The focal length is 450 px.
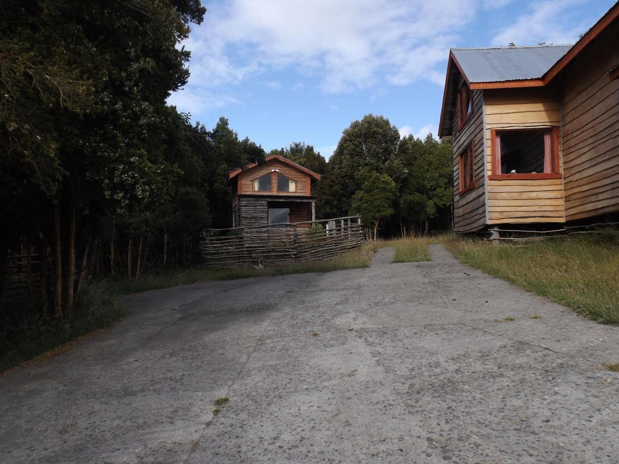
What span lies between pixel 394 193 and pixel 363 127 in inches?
276

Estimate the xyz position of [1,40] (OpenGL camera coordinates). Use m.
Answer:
(-3.23, 2.01, -4.72)

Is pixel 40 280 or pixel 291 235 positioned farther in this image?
pixel 291 235

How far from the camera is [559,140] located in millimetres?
12211

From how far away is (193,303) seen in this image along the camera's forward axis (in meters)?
8.92

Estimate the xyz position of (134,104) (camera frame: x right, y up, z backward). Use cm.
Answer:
(-248, 181, -640)

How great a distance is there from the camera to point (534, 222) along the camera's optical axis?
1223 cm

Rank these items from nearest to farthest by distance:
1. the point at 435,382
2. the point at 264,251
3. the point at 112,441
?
the point at 112,441
the point at 435,382
the point at 264,251

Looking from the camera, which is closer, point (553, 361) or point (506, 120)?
point (553, 361)

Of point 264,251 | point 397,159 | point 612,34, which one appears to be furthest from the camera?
point 397,159

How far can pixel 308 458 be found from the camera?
2.74 metres

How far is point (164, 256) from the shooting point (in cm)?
1626

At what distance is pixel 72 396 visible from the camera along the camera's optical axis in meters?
4.15

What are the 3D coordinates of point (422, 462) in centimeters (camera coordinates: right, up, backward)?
(64, -131, -260)

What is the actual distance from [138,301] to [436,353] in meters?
7.57

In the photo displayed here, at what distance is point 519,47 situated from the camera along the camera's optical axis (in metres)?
14.8

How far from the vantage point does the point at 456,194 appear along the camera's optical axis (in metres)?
17.3

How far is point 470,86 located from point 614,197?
4.66 meters

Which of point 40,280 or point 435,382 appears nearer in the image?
point 435,382

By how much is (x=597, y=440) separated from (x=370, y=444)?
132 centimetres

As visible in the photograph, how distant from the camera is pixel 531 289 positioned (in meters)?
6.93

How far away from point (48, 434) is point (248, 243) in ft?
43.5

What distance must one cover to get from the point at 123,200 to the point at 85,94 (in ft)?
5.81
